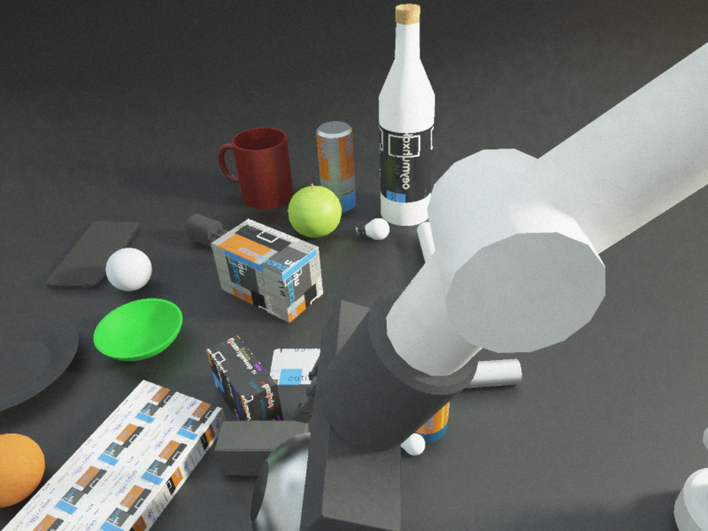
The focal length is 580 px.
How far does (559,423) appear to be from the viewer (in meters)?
0.582

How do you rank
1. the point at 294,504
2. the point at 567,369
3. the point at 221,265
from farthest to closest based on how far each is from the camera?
1. the point at 221,265
2. the point at 567,369
3. the point at 294,504

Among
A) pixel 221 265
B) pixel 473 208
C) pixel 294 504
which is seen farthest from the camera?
pixel 221 265

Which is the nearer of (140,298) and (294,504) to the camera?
(294,504)

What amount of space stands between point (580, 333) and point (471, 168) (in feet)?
1.653

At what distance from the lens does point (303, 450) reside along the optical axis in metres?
0.446

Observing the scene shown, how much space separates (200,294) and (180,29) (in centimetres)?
134.1

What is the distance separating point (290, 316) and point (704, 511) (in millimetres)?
456

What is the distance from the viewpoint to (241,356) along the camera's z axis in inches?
23.10

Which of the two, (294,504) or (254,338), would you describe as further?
(254,338)

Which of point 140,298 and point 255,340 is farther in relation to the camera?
point 140,298

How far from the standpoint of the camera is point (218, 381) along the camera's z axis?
611mm

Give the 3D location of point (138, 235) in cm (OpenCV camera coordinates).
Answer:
(-32.9, -4.5, 88.9)

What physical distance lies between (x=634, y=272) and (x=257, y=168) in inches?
21.82

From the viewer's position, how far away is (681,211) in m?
0.877

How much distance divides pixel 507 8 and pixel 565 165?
1.849 metres

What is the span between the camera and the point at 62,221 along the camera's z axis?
931 millimetres

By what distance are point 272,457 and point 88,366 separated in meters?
0.325

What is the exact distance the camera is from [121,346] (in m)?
0.692

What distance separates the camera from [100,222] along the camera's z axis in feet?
2.981

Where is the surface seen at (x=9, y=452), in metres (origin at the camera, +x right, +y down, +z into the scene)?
(-0.305, 0.166, 0.515)

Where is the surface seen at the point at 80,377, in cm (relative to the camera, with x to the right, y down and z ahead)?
(-31.0, 12.7, 66.0)

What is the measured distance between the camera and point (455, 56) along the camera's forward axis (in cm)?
149.7
